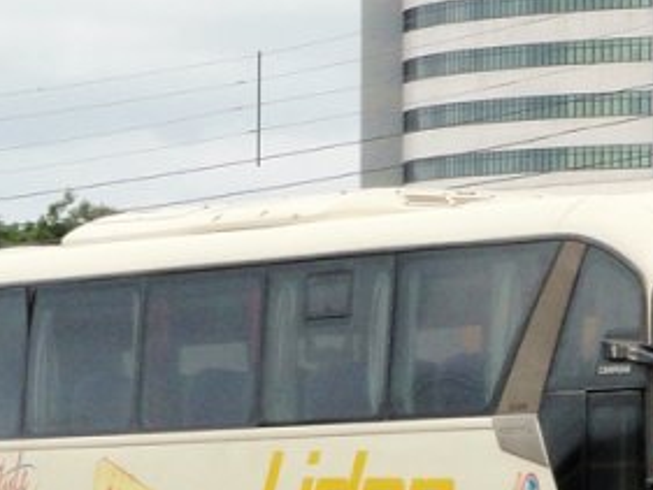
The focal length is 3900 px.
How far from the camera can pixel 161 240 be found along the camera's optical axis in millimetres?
26175

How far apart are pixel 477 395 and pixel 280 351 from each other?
2.20 m

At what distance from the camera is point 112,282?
1038 inches

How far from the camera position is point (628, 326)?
21.4 meters

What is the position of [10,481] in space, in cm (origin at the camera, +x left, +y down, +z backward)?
(218, 164, -2700)

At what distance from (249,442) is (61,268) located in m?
2.92

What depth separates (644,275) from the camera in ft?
70.1

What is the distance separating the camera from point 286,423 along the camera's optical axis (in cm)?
2429

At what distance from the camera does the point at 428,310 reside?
2316 centimetres

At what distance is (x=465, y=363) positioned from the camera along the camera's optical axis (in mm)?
22679

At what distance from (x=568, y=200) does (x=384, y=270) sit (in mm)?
1591

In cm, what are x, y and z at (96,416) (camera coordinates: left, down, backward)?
(155, 116, -2623)

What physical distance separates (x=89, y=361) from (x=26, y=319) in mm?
987

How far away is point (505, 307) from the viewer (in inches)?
884

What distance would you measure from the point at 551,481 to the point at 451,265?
1827 millimetres

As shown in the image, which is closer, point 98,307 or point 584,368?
point 584,368

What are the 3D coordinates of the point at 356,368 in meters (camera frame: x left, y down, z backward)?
(-0.18, 0.75, -23.68)

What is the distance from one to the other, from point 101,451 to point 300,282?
2437 millimetres

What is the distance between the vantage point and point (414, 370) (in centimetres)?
2315

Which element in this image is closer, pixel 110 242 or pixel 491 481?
pixel 491 481

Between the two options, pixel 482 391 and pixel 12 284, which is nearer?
pixel 482 391
